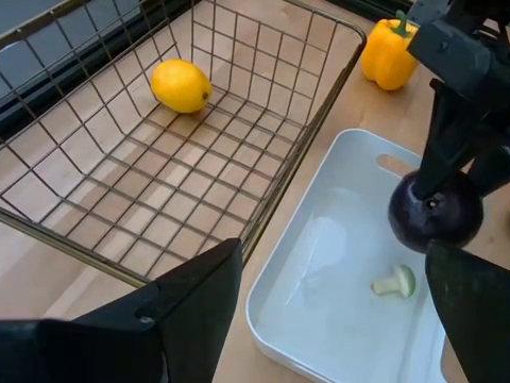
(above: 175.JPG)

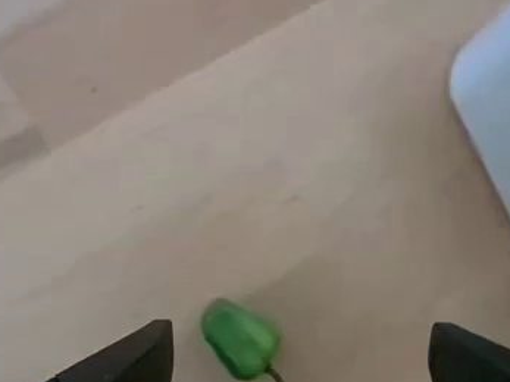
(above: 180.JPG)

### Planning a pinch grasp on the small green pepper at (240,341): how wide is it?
3.6 cm.

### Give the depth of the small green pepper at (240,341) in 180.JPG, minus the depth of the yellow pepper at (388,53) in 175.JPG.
-21.9 cm.

